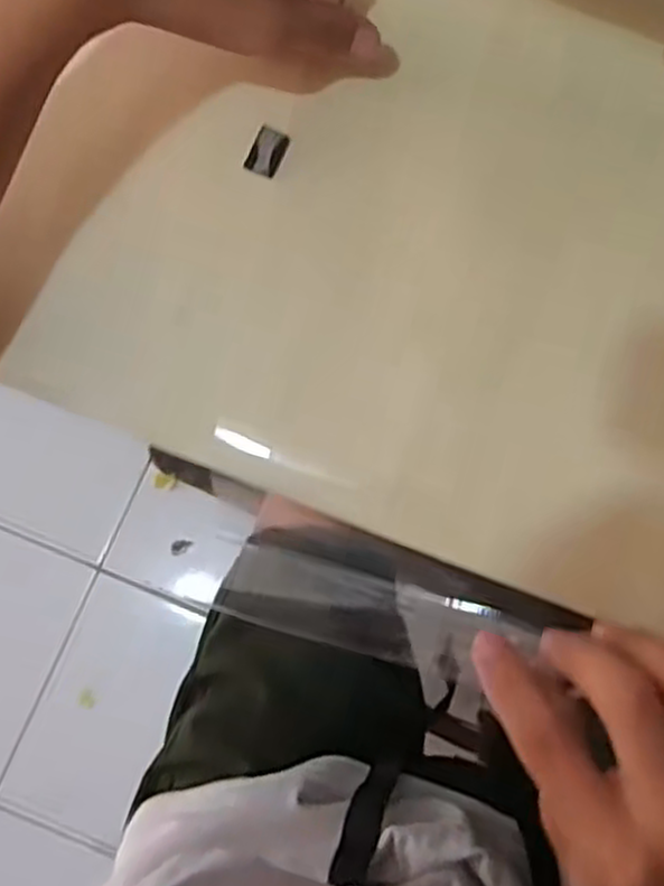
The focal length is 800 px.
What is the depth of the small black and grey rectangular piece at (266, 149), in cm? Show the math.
Edge pixels: (278, 130), (256, 176)
True span ~ 2.3 cm
Span in the image = sqrt((278 - 256)**2 + (176 - 130)**2) = 51 px
Depth = focal length * true span / span in the image = 800 * 2.3 / 51 = 36.1 cm
